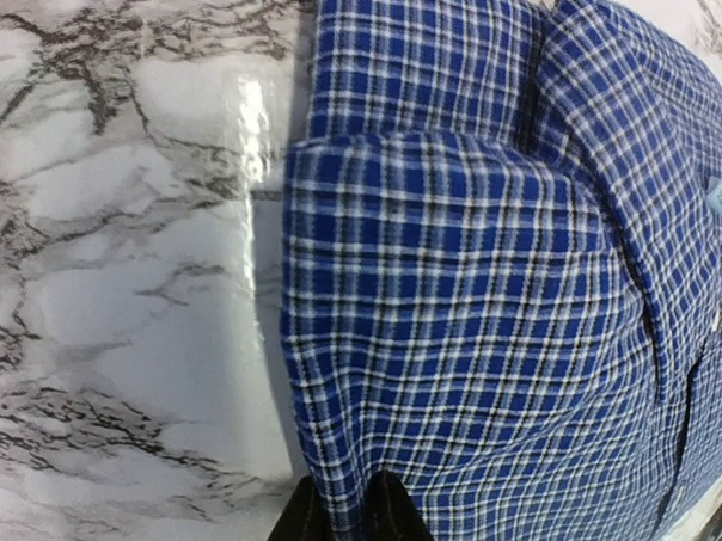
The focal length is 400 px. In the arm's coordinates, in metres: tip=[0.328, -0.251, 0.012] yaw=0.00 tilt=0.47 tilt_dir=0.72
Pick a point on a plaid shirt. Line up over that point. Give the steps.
Plaid shirt: pixel (502, 282)
Where the gripper would land: (343, 482)
Error right in the picture ~ 0.028 m
Error up in the picture ~ 0.054 m
Picture right, in the arm's axes = (cos(yaw), sin(yaw)) = (cos(0.00), sin(0.00)) = (1.000, 0.000)
Picture up, in the arm's axes = (-sin(yaw), cos(yaw)) = (0.000, 1.000)
Move = error right * picture right + error up * picture up = 0.028 * (1.000, 0.000) + 0.054 * (0.000, 1.000) = (0.028, 0.054) m
New position = tip + move = (0.328, -0.251) + (0.028, 0.054) = (0.356, -0.197) m
Length of the move = sqrt(0.028**2 + 0.054**2) = 0.061 m
Already lined up (within 0.02 m)? 0.061 >= 0.02, so no
